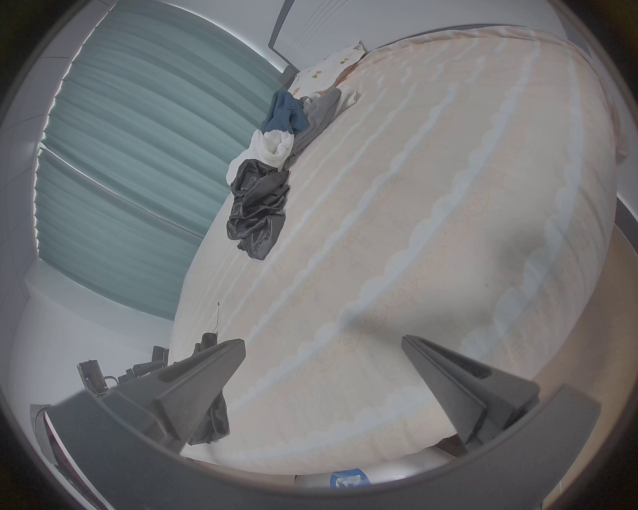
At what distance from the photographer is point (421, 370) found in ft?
0.22

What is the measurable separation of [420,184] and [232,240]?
20.36 inches

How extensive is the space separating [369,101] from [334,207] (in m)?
0.27

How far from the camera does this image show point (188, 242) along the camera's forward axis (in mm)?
1601

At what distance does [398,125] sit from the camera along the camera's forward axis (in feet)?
0.61

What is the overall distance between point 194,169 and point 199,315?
4.682 feet

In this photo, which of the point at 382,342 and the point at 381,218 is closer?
the point at 382,342

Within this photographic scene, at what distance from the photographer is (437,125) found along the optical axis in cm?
13.9

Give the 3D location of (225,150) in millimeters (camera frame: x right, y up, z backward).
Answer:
(-828, 939, -1272)

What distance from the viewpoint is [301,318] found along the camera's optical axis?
17.6 cm

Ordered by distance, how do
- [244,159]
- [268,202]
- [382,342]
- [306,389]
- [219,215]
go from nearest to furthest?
[382,342] → [306,389] → [268,202] → [244,159] → [219,215]

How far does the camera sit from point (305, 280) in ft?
0.64

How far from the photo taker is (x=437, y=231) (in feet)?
0.37

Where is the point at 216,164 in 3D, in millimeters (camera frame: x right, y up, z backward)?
(-923, 826, -1308)

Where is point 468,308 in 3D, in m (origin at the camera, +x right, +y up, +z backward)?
(0.090, -0.031, -0.080)

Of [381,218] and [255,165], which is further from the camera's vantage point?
[255,165]

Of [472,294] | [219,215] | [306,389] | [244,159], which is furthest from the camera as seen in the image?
[219,215]

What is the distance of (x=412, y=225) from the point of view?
0.13 meters

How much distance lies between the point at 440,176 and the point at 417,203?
1.34 inches

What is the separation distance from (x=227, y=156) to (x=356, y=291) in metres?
1.72

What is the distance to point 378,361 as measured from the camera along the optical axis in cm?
10.5

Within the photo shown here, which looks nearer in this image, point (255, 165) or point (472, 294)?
point (472, 294)

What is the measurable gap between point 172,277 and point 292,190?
7.463ft
